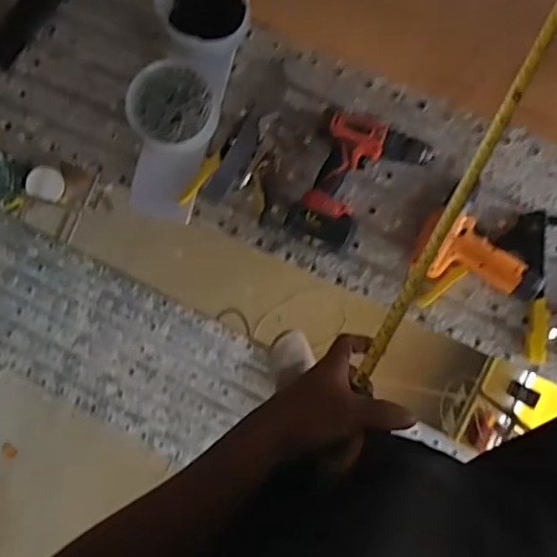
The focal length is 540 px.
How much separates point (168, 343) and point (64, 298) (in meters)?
0.31

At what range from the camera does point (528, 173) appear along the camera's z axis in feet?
3.09

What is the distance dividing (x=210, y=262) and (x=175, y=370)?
49.39 inches

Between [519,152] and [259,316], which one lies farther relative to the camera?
[259,316]

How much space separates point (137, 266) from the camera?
8.645ft

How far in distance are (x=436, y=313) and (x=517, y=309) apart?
138 millimetres

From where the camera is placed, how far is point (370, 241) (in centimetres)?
96.6

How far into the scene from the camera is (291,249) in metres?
0.98

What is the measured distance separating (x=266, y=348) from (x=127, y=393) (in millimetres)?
403

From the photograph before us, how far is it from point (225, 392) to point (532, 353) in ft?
2.52

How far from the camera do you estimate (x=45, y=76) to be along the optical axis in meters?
1.01

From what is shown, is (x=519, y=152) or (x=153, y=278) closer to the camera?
(x=519, y=152)

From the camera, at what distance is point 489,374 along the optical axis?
2323mm

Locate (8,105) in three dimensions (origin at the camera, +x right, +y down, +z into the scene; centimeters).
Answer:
(-51.4, -32.8, 99.9)

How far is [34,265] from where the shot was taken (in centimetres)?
143.9

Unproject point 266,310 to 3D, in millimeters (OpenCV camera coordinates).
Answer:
(-63, 156, 2692)

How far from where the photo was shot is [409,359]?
2463 millimetres

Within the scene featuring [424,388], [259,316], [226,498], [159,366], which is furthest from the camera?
[259,316]

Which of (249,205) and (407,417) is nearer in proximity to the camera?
(407,417)

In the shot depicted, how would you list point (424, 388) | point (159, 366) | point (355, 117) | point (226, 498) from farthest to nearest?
point (424, 388), point (159, 366), point (355, 117), point (226, 498)

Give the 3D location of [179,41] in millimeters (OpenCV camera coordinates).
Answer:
(-166, -397, 889)

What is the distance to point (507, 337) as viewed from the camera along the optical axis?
3.139 feet

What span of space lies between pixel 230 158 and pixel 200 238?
169.3 centimetres
